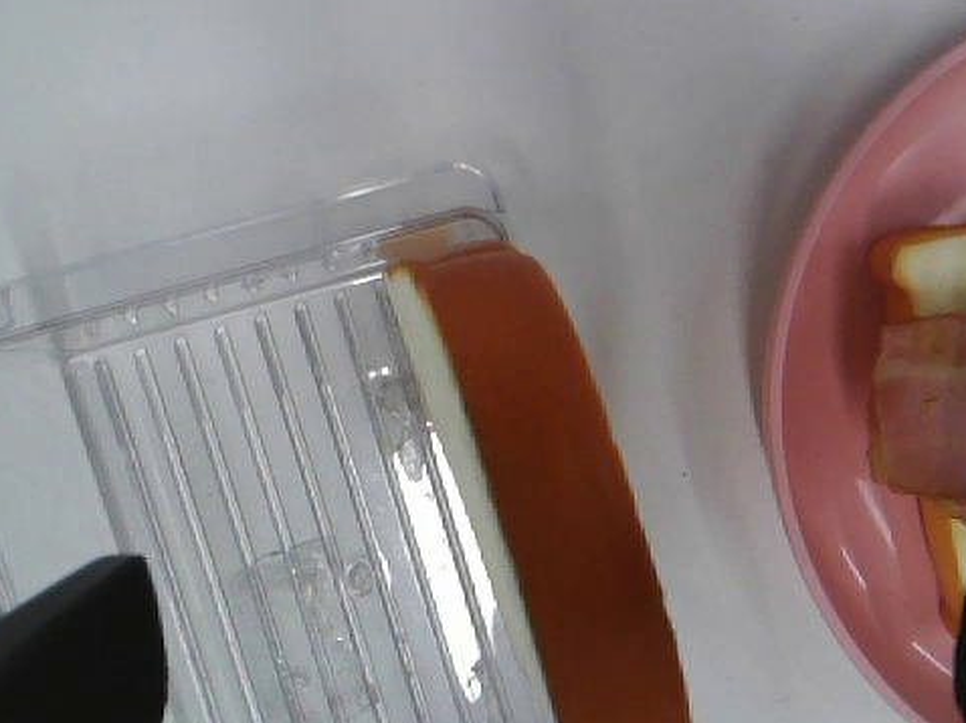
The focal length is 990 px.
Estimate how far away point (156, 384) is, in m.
0.27
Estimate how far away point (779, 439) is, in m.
0.25
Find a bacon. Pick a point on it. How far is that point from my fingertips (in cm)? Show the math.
Where the fingertips would meet: pixel (559, 619), depth: about 12.1 cm
Bacon: pixel (952, 372), depth: about 24.1 cm
Forward = object depth - fingertip depth = 24.1 - 12.1 = 12.0 cm
Right of the fingertips: about 9.5 cm
Down from the fingertips: about -2.8 cm
Total distance = sqrt(forward^2 + right^2 + down^2) = sqrt(12.0^2 + 9.5^2 + (-2.8)^2) = 15.6 cm
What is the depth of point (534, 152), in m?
0.27
